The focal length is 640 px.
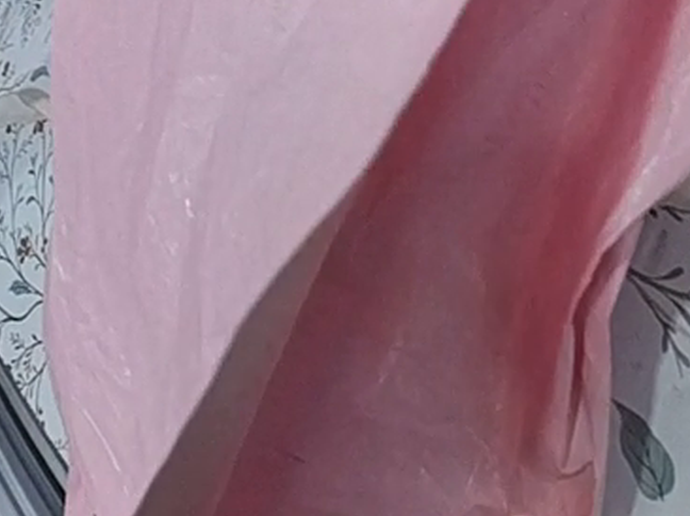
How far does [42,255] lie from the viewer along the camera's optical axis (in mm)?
318

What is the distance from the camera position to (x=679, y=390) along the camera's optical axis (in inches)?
5.22

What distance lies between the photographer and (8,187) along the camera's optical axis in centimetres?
36.2

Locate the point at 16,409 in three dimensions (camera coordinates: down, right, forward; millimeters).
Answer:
(86, -185, 322)

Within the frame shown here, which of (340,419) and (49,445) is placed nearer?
(340,419)

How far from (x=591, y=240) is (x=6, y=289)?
1.084 ft

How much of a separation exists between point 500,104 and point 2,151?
35.0 centimetres

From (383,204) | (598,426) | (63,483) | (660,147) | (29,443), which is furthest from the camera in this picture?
(29,443)

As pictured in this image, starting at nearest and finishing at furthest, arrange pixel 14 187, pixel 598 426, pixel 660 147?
pixel 660 147 < pixel 598 426 < pixel 14 187

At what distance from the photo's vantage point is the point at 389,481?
161 mm

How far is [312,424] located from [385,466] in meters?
0.02

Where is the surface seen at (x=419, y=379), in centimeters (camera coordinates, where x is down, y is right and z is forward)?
(3.1, 1.9, 16.0)

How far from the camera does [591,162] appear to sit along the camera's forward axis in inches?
5.47

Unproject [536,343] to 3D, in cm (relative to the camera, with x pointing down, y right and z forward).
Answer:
(2.1, 4.5, 14.7)

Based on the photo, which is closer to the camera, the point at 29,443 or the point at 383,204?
the point at 383,204

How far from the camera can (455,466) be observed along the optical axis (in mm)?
156

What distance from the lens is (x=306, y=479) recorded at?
0.548 feet

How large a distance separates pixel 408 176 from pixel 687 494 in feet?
0.34

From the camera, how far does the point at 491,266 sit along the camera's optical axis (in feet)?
0.51

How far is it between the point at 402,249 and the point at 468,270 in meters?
0.02

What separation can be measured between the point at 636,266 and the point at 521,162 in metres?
0.04

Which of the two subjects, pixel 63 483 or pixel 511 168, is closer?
pixel 511 168

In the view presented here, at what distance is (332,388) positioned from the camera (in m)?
0.17
